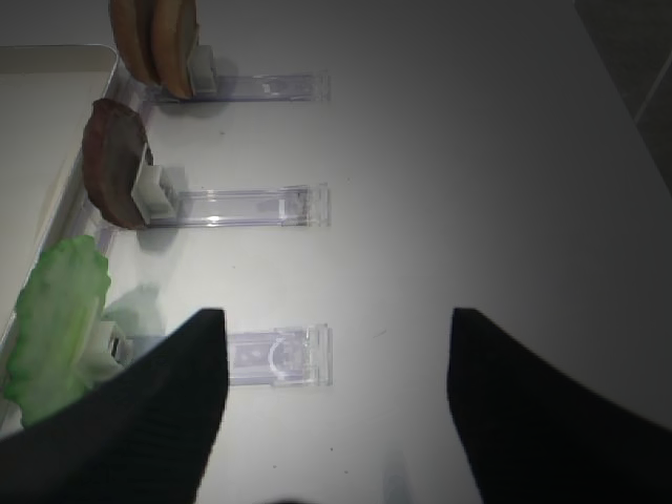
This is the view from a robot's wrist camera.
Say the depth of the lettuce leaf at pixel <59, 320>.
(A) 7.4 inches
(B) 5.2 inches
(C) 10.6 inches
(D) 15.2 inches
(C)
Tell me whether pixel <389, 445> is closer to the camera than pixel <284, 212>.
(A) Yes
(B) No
(A)
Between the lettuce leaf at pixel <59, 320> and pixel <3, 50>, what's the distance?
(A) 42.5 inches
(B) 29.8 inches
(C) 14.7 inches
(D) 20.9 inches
(C)
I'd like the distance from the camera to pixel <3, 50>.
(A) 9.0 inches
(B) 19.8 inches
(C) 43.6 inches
(B)
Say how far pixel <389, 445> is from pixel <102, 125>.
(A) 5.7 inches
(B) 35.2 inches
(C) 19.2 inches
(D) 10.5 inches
(D)
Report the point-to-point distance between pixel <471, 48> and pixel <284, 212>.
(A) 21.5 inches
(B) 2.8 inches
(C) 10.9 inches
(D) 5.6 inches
(C)
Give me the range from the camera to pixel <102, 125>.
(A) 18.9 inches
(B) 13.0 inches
(B)
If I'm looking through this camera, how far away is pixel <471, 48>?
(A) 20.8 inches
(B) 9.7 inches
(A)
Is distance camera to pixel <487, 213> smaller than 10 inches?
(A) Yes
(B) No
(B)
